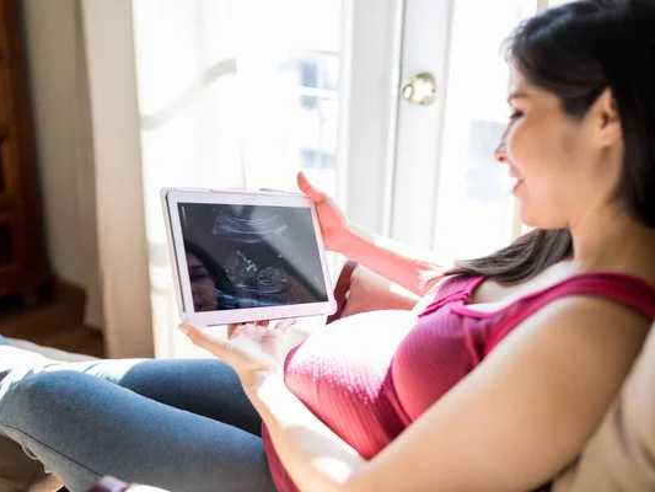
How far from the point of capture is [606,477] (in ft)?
2.05

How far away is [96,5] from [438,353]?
1475mm

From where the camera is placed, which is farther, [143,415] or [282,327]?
[282,327]

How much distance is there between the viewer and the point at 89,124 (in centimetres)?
213

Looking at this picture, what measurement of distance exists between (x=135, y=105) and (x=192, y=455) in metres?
1.19

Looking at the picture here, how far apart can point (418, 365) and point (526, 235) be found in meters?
0.30

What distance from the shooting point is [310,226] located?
46.0 inches

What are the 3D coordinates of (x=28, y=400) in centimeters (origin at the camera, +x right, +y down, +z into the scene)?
(-42, 21, 103)

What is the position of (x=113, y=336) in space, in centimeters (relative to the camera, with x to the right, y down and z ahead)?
(-59, 25, 206)

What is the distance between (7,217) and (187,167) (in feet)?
2.82

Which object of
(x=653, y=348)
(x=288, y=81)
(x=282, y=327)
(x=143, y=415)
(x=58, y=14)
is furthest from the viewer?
(x=58, y=14)

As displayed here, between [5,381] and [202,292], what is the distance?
0.34 metres

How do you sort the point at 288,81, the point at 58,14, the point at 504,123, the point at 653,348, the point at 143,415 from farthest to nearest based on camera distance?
the point at 58,14 → the point at 288,81 → the point at 504,123 → the point at 143,415 → the point at 653,348

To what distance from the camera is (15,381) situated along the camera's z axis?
1.08m

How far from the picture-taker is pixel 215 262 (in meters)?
1.05

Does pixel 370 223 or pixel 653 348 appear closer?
pixel 653 348

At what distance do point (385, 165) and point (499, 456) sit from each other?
1009 mm

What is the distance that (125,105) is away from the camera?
1.91 meters

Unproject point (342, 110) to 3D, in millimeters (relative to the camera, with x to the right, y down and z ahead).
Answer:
(33, -304, 1664)

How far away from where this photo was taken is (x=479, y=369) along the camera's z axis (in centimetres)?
73

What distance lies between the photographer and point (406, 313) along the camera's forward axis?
107cm

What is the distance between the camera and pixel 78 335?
91.1 inches
